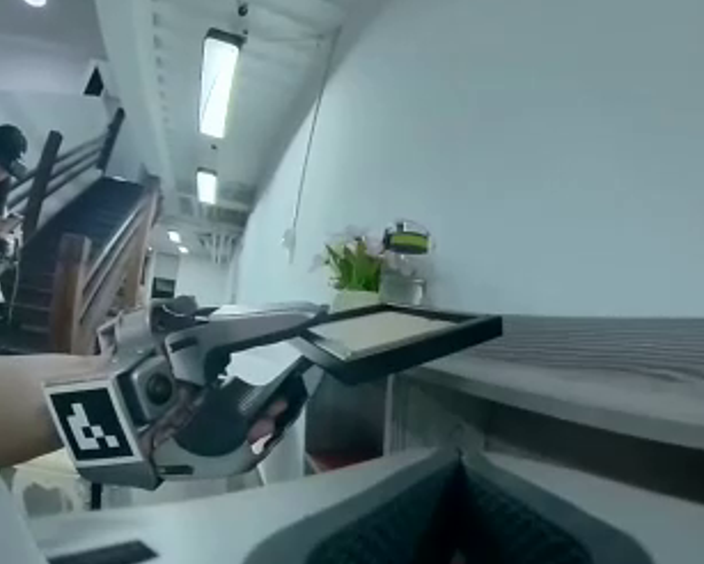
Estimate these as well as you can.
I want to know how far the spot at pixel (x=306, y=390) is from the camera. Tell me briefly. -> The spot at pixel (x=306, y=390) is at a depth of 249 millimeters.
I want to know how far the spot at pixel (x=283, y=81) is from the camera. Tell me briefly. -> The spot at pixel (x=283, y=81) is at a depth of 2332 millimeters.
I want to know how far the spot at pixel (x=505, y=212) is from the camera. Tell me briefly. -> The spot at pixel (x=505, y=212) is at a depth of 389 millimeters.
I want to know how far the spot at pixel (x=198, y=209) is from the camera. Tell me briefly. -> The spot at pixel (x=198, y=209) is at a depth of 4938 millimeters.
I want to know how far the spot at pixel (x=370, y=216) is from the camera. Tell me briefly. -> The spot at pixel (x=370, y=216) is at a depth of 790 millimeters.
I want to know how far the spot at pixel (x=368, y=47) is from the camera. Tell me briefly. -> The spot at pixel (x=368, y=47) is at a depth of 1128 millimeters.
